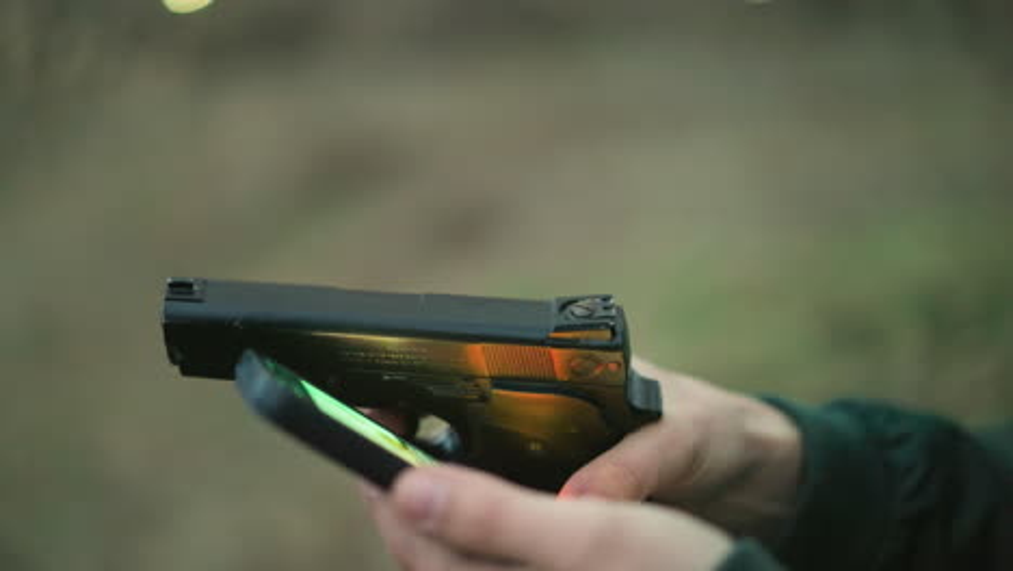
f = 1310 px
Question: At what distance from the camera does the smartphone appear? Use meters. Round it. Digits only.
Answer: 0.43

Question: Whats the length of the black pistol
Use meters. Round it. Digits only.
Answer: 0.19

